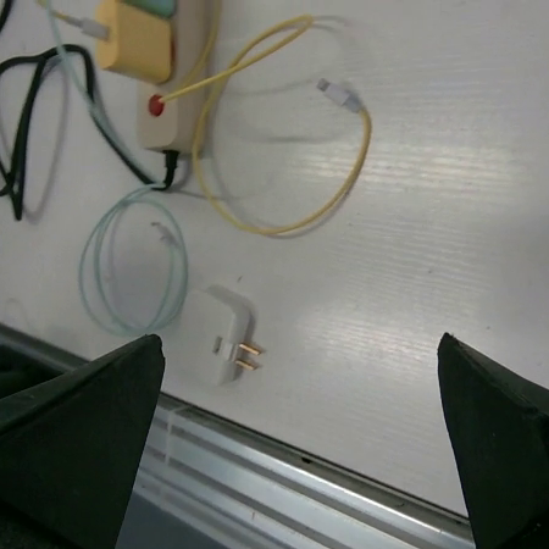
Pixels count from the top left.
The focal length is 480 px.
### What advance is still needed to bring the fingertips level with the cream power strip?
A) 237 millimeters
B) 146 millimeters
A

### Robot, how far forward along the gripper's axis is the yellow plug from your fingertips?
A) 246 millimeters
B) 1149 millimeters
C) 2485 millimeters
D) 531 millimeters
A

### What depth does the camera see the white adapter located at (214, 350) at?
A) 355 millimeters
B) 170 millimeters
C) 1541 millimeters
D) 739 millimeters
A

### Side of the yellow plug with respect to the end effector: left or right?
A) left
B) right
A

